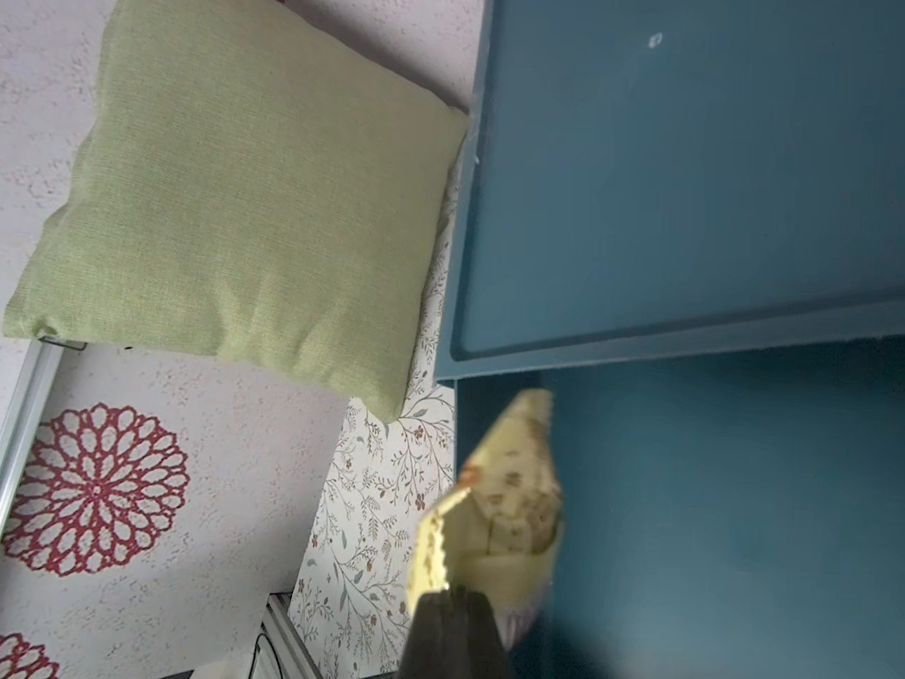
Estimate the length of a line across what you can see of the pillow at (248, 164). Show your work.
True size: about 36.9 cm
Opposite edges: (205, 354), (284, 7)
Size in pixels = sqrt((284 - 205)^2 + (354 - 7)^2) = 356 px
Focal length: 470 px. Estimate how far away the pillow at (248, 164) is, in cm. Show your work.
Distance from the camera = focal length * true size / size in pixels = 470 * 36.9 / 356 = 48.7 cm
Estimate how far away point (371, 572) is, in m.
0.577
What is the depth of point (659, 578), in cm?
18.0
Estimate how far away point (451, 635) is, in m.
0.080
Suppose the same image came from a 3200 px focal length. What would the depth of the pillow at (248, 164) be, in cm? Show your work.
Distance from the camera = focal length * true size / size in pixels = 3200 * 36.9 / 356 = 331.7 cm
